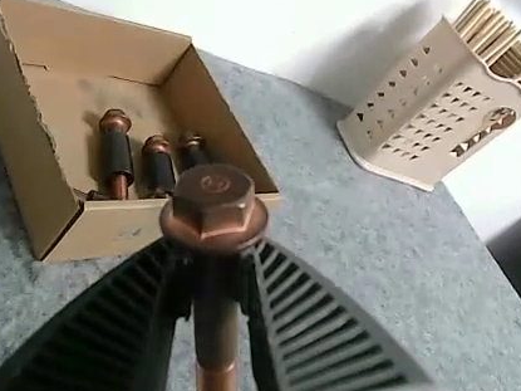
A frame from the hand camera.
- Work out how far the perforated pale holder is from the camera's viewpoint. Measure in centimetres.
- Maybe 58.6 centimetres.
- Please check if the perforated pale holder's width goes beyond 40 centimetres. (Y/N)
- N
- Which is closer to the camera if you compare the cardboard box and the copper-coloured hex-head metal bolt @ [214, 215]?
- The copper-coloured hex-head metal bolt is closer.
